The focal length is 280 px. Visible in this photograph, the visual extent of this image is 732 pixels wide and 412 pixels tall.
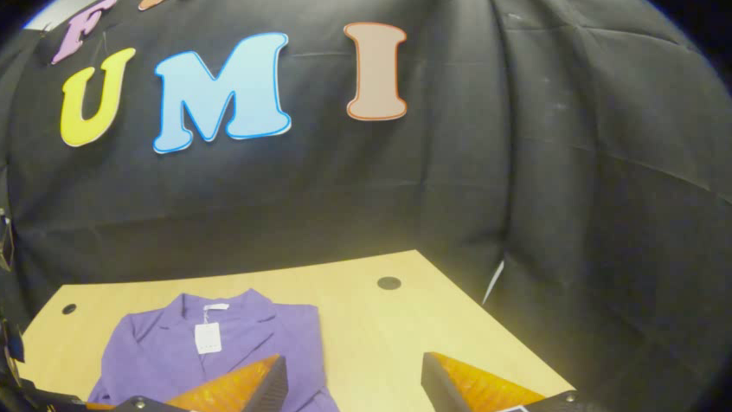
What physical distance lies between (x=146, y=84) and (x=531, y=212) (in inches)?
40.52

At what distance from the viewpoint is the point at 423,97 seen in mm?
670

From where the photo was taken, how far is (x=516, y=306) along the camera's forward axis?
2.195ft

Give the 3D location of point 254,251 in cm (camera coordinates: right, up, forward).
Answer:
(-27.4, -12.3, 63.5)

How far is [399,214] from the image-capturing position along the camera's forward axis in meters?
0.74

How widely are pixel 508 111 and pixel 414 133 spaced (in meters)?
0.28

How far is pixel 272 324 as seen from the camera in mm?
423

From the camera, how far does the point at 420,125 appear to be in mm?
690

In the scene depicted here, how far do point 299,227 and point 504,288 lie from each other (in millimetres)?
618

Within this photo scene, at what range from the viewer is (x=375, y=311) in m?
0.49

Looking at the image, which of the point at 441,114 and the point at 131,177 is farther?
the point at 441,114

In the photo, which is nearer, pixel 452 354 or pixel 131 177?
pixel 452 354

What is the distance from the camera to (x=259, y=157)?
58.4 centimetres

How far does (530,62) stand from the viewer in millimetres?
543

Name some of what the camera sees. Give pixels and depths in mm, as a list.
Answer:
- cardigan (247, 338): 375 mm

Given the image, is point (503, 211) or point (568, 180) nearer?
point (568, 180)

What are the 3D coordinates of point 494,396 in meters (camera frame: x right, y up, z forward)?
(0.053, -0.083, 0.075)

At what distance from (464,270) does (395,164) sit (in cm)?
40.6
